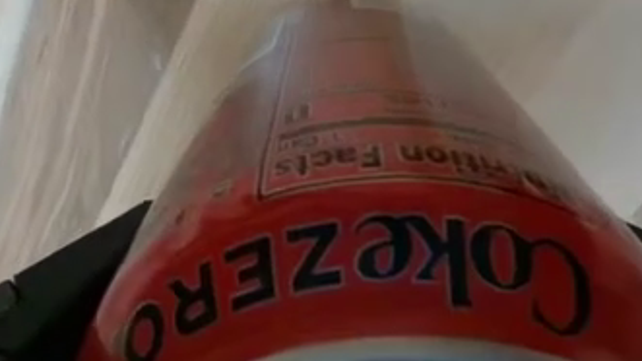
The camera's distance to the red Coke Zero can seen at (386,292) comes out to 5.5 cm.
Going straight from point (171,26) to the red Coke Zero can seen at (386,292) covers 11.6 cm.
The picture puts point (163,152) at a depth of 16.6 cm.
